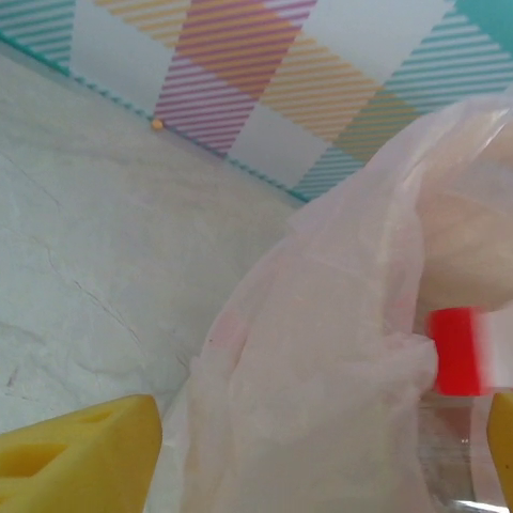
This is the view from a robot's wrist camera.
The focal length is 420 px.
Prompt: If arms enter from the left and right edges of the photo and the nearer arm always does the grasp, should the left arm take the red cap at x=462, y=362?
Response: no

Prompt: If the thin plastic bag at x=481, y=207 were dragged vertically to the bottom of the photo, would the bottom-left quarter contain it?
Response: no

